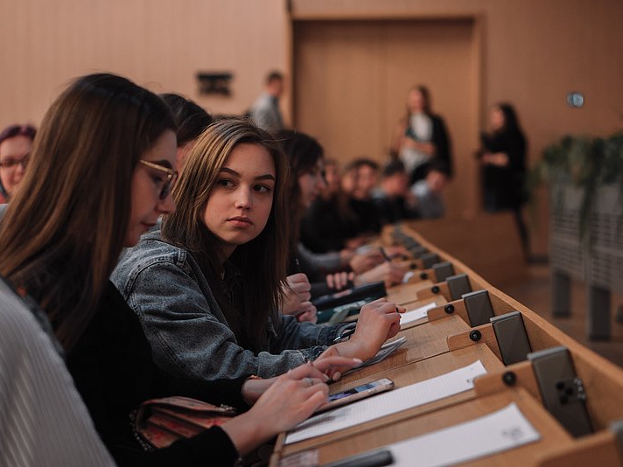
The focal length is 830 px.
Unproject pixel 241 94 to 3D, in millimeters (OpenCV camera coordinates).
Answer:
(-843, -1681, 10085)

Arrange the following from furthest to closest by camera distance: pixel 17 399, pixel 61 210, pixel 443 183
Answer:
pixel 443 183 → pixel 61 210 → pixel 17 399

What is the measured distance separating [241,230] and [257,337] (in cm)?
34

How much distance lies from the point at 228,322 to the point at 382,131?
841 cm

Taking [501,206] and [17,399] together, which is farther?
[501,206]

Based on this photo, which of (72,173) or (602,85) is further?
(602,85)

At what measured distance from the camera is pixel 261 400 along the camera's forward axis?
157 centimetres

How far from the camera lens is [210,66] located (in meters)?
10.1

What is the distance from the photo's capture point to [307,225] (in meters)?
6.20

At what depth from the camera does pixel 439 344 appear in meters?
2.01

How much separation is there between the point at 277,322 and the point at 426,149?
284 inches

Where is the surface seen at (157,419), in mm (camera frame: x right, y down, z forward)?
(-288, 349, 1565)

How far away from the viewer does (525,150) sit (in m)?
9.85

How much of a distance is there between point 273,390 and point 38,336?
0.53 meters

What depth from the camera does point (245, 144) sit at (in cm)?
219

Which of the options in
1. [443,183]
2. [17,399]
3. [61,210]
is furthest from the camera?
[443,183]

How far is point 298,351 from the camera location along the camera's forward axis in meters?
2.09

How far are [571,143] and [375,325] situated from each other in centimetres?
447

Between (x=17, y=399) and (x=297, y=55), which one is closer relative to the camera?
(x=17, y=399)

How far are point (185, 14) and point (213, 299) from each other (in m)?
8.50

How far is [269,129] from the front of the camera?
9.11ft

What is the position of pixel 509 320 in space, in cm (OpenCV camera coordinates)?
(42, 19, 177)

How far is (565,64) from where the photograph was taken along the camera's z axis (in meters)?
10.3
